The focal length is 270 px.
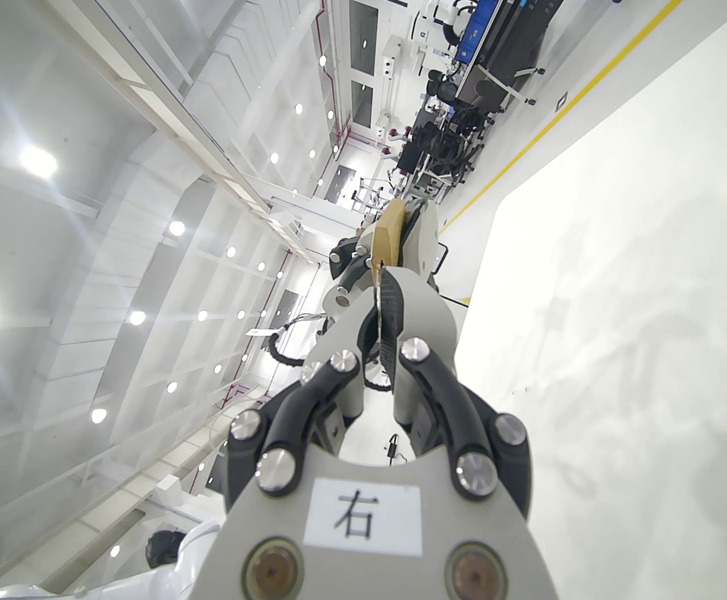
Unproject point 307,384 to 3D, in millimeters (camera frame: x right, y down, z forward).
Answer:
(-19, 33, 87)

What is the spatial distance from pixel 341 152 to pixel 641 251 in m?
8.404

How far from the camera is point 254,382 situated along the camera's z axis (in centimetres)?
768.3

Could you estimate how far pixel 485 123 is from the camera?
15.356ft

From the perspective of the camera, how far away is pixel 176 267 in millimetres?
4530

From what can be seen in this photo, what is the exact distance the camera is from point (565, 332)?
1.052 feet

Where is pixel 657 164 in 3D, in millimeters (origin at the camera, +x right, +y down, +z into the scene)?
(311, -128, 272)

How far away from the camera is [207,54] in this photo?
3.667m

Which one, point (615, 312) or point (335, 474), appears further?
point (615, 312)

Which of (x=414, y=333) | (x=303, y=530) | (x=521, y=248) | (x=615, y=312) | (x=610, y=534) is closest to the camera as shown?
(x=303, y=530)

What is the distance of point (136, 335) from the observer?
13.677ft

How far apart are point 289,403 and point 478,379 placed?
45.6 centimetres

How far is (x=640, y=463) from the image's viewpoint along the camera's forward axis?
0.193 metres

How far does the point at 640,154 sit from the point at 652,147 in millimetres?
14

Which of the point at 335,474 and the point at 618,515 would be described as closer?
the point at 335,474

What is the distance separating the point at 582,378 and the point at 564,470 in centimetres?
9.2

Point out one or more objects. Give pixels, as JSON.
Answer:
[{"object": "key", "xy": [376, 297]}]

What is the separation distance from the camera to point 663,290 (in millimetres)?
225
